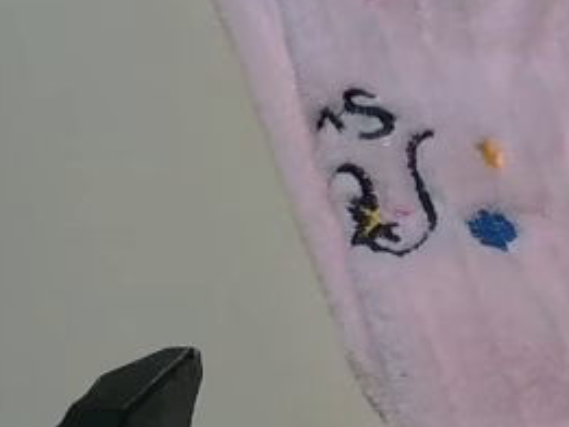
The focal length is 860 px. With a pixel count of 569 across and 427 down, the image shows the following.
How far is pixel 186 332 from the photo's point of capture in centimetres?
19.1

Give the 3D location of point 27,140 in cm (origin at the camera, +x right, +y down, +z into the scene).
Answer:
(-6.7, -1.8, 23.1)

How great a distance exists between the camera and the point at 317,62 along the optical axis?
8.63 inches

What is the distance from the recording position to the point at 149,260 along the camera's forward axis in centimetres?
20.5

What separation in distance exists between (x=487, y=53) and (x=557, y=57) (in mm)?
19

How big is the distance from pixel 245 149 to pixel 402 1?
5.7 centimetres

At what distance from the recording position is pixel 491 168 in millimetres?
203

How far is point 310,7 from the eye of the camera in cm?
22.7

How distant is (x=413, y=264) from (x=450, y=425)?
37 millimetres

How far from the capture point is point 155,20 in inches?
10.48

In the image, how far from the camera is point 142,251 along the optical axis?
0.678 ft

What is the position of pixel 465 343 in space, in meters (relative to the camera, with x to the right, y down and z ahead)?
(0.038, 0.027, 0.178)

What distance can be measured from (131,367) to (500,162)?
0.393ft

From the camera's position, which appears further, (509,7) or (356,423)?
(509,7)

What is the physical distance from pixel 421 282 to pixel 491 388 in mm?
27

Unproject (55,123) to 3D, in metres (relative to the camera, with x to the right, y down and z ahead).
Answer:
(-0.061, -0.023, 0.236)

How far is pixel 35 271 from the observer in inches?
7.96

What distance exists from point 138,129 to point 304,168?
0.048m

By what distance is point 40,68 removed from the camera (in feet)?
0.822
